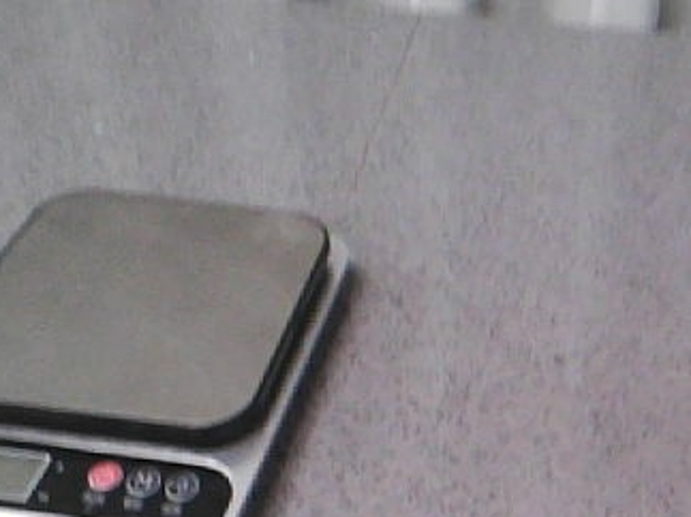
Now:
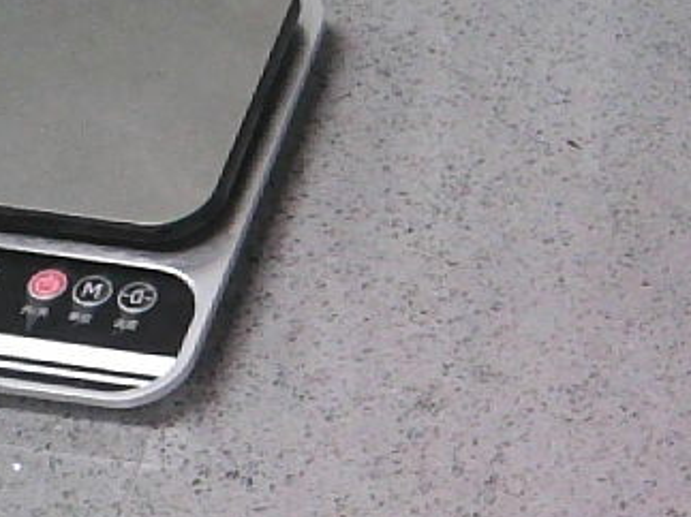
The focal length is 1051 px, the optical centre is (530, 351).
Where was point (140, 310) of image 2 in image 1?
[184, 499]
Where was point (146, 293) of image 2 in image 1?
[190, 484]
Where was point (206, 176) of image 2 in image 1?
[246, 385]
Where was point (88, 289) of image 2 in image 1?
[140, 480]
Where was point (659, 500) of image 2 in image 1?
out of view
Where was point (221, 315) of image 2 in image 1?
[252, 503]
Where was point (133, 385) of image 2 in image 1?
out of view
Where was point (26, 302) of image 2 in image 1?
[86, 491]
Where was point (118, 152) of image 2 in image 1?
[173, 365]
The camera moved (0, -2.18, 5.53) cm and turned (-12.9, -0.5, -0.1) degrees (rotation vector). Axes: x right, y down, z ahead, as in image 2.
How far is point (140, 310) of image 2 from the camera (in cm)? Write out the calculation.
Same point in image 1: (184, 499)
Lens distortion: small
With the camera's turn undone = (184, 499) rotated by (12.9, 0.5, 0.1) degrees = (196, 261)
Disparity in x = 196 - 140 = 56 px
Pixels from centre = 196 - 530 = -334 px
Depth = (focal length · move right - pixels from centre · move ahead) / disparity = (1051 · 0 - (-334) · 5.53) / 56 = (0 - (-1847.02)) / 56 = 1847.02 / 56 = 33.0 cm
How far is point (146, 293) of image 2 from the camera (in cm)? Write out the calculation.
Same point in image 1: (190, 484)
Lens distortion: small
With the camera's turn undone = (190, 484) rotated by (12.9, 0.5, 0.1) degrees = (201, 246)
Disparity in x = 201 - 146 = 55 px
Pixels from centre = 201 - 530 = -329 px
Depth = (focal length · move right - pixels from centre · move ahead) / disparity = (1051 · 0 - (-329) · 5.53) / 55 = (0 - (-1819.37)) / 55 = 1819.37 / 55 = 33.1 cm
